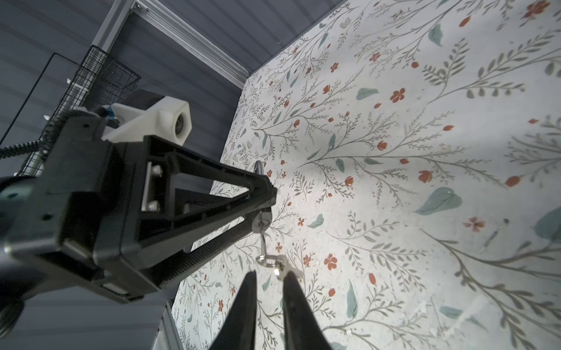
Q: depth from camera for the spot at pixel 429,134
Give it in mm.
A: It's roughly 194 mm from the lens.
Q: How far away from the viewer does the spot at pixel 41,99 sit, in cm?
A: 44 cm, roughly.
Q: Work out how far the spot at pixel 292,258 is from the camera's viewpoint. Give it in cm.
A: Looks like 28 cm.
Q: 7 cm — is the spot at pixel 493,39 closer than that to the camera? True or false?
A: False
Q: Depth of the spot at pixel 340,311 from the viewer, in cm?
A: 20 cm.
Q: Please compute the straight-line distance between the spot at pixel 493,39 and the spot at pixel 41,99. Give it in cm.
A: Close to 76 cm.
